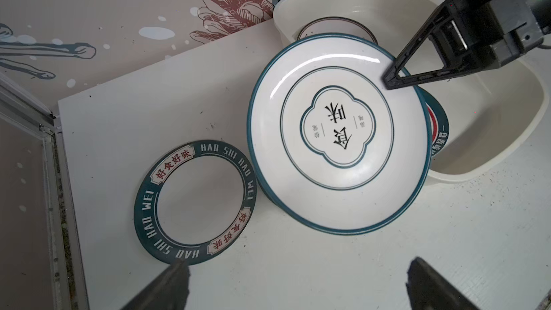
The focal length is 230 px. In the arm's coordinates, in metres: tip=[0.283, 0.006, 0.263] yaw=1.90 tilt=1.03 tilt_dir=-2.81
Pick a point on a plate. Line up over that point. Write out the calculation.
Plate: at (340, 134)
Going straight down, the gripper lands at: (296, 284)
Error right in the picture ~ 0.044 m
Error up in the picture ~ 0.114 m
Picture right, in the arm's axes = (cos(yaw), sin(yaw)) = (cos(1.90), sin(1.90)) = (-0.323, 0.946)
Picture up, in the arm's axes = (-sin(yaw), cos(yaw)) = (-0.946, -0.323)
Move = error right * picture right + error up * picture up = 0.044 * (-0.323, 0.946) + 0.114 * (-0.946, -0.323) = (-0.122, 0.005) m
New position = tip + move = (0.283, 0.006) + (-0.122, 0.005) = (0.161, 0.011) m
Distance to move = sqrt((-0.122)**2 + 0.005**2) = 0.122 m
Lined up before the move (within 0.02 m)? 0.122 >= 0.02, so no
